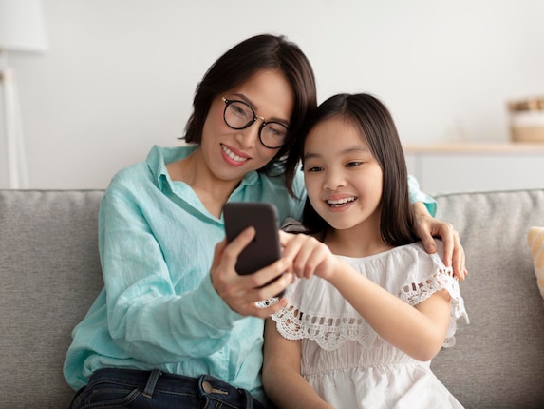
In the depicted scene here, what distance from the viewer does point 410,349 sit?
1.33m

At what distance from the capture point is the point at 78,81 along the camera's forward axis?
3.50 m

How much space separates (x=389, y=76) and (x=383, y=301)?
264 centimetres

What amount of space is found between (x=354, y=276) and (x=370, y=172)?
32 centimetres

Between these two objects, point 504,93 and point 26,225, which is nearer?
point 26,225

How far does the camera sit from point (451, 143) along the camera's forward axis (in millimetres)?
3817

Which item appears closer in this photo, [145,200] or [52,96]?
[145,200]

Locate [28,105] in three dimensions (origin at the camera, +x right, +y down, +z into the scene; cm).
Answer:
(-123, -50, 350)

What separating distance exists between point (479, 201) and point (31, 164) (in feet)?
8.18

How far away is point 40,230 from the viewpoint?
164 cm

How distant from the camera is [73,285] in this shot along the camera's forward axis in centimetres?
161

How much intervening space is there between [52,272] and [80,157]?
2.03 m

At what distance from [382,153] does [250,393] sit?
585mm

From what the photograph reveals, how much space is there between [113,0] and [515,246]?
2542 mm

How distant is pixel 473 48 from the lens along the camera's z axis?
12.4ft

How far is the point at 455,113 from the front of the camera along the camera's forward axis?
382cm

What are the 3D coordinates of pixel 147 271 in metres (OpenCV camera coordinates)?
(-0.25, 0.13, 1.38)

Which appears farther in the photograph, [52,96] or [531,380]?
[52,96]

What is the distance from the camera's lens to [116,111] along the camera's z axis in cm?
354

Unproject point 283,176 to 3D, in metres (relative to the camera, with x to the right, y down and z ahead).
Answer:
(0.03, -0.07, 1.72)

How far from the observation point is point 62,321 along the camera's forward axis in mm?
1581
